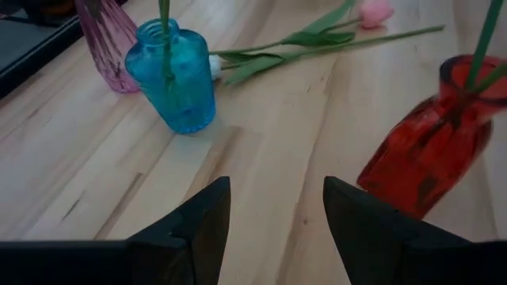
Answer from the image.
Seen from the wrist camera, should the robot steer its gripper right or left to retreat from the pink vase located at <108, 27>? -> right
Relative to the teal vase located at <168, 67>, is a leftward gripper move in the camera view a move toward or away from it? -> toward
